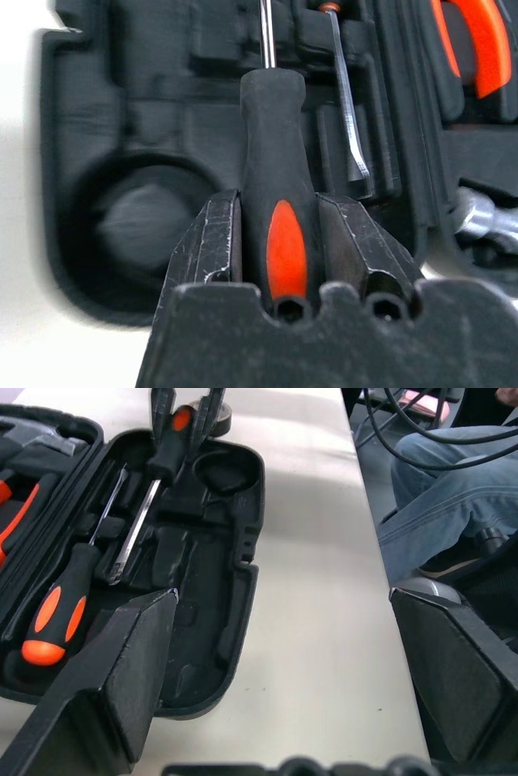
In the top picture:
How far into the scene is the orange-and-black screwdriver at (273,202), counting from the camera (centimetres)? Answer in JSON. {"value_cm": 8.4}
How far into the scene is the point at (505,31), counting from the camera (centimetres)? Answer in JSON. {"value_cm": 15.7}
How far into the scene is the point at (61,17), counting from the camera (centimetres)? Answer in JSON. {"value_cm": 11.8}
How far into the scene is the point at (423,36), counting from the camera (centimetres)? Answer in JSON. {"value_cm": 15.1}
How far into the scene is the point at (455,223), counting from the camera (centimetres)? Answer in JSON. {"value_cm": 14.1}
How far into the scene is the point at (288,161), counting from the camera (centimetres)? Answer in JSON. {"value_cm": 8.9}
